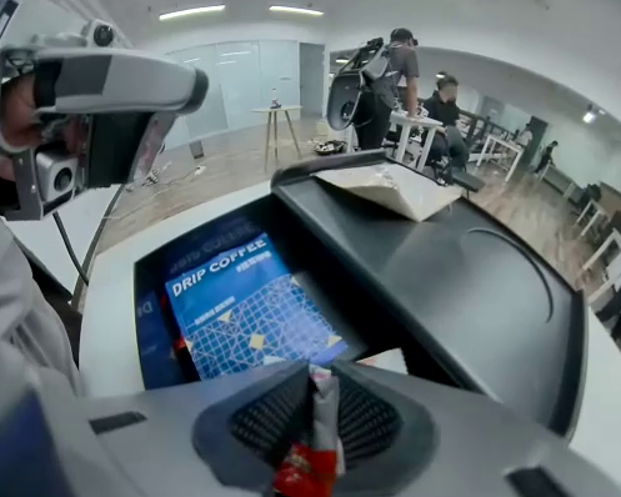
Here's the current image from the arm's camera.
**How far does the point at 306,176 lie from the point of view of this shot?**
The camera is 15.9 centimeters from the point at 306,176.

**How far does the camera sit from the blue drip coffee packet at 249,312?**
I'd estimate 12.7 centimeters.

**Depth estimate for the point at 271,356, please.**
I'd say 11.0 centimeters.

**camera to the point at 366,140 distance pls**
About 136.7 centimeters.

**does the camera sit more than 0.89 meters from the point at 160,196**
yes

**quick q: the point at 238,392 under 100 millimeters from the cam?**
yes

